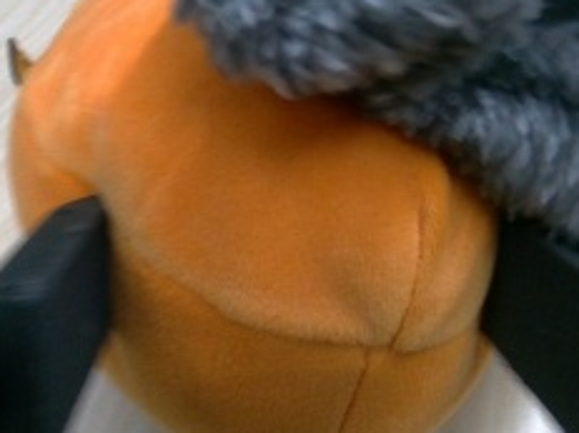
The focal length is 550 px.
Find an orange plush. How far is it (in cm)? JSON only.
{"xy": [307, 236], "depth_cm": 7.3}
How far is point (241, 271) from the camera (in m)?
0.07
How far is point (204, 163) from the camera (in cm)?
7.7
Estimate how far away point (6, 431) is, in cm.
6.9
